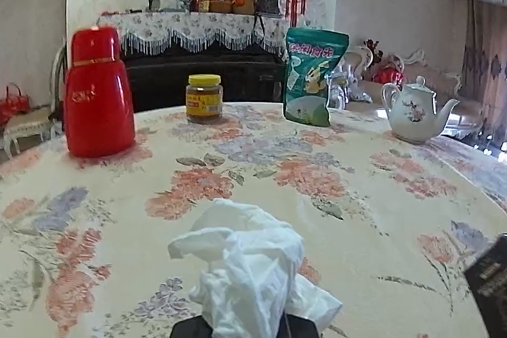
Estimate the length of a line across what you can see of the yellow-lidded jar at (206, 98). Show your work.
Real size ≈ 8.6 cm
Opposite edges: (185, 98), (222, 98)
Size in the image = 222 − 185 = 37 px
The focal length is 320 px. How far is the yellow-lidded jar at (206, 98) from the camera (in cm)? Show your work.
Depth = focal length × real size ÷ size in the image = 320 × 8.6 ÷ 37 = 74.4 cm
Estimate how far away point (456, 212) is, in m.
0.408
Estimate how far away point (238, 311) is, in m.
0.081
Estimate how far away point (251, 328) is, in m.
0.079
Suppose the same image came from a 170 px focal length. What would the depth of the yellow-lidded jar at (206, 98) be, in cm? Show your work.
Depth = focal length × real size ÷ size in the image = 170 × 8.6 ÷ 37 = 39.5 cm
